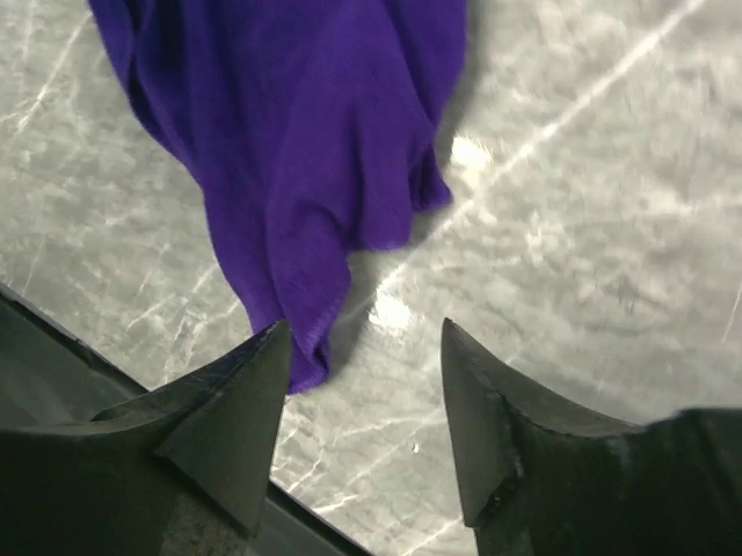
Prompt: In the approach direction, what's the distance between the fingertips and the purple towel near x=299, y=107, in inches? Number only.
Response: 5.4

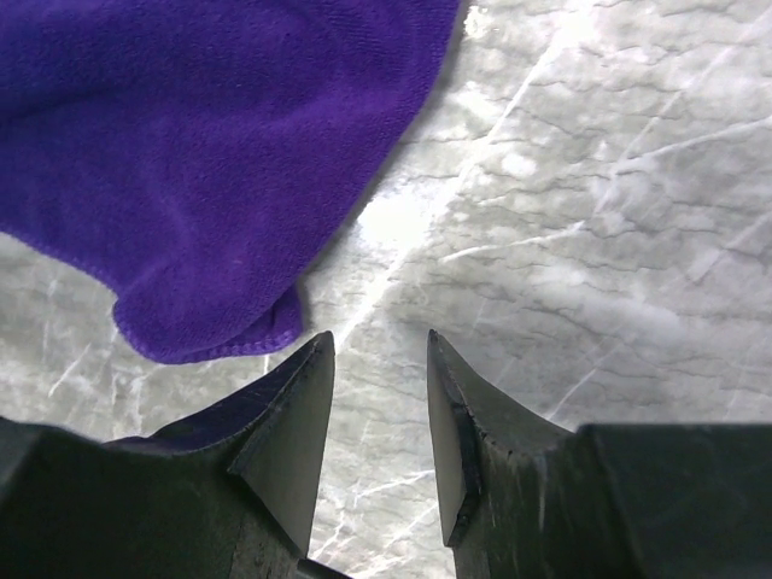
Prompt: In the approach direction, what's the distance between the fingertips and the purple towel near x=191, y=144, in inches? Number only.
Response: 2.5

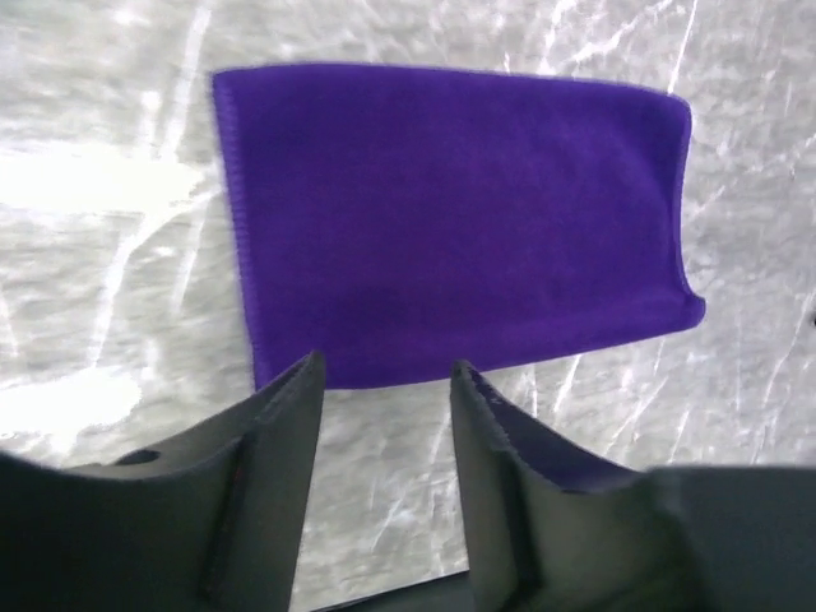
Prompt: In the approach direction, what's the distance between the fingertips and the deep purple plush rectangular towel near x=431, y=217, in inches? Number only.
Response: 5.5

